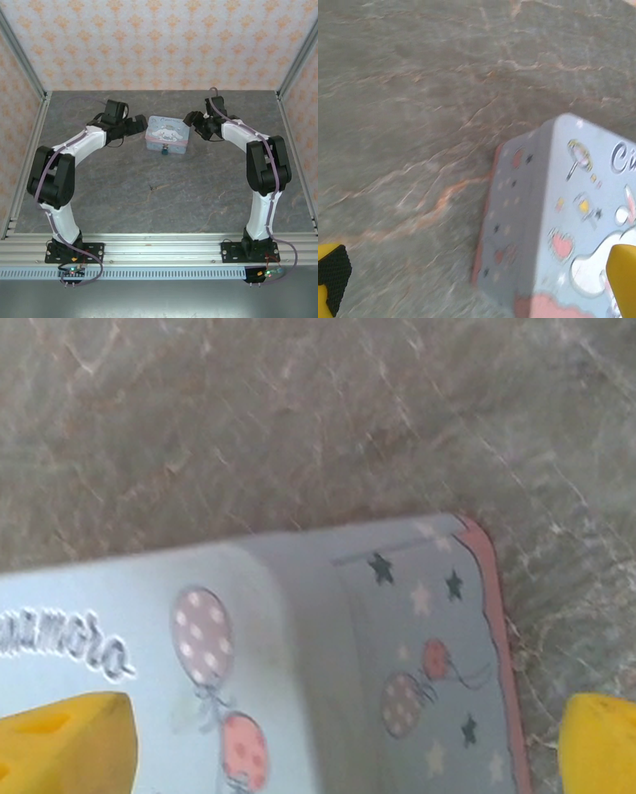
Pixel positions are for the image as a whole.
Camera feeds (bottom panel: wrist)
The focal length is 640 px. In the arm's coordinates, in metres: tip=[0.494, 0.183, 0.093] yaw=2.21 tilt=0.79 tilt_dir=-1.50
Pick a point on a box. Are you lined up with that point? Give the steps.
Box: pixel (307, 701)
Going straight down, the gripper lands at: (547, 620)
Gap right in the image ≈ -0.007 m
Gap up in the image ≈ 0.001 m
Image right, in the arm's axes = (cos(yaw), sin(yaw)) = (cos(2.21), sin(2.21)) = (-0.597, 0.803)
Image up, in the arm's axes = (-sin(yaw), cos(yaw)) = (-0.803, -0.597)
Move = gap right × image right + gap up × image up = -0.007 × (-0.597, 0.803) + 0.001 × (-0.803, -0.597) = (0.003, -0.006) m
Target = tip + move = (0.494, 0.183) + (0.003, -0.006) = (0.497, 0.177) m
Length of the move = √(0.003² + (-0.006)²) = 0.007 m
Lined up (within 0.02 m)? 0.007 < 0.02, so yes
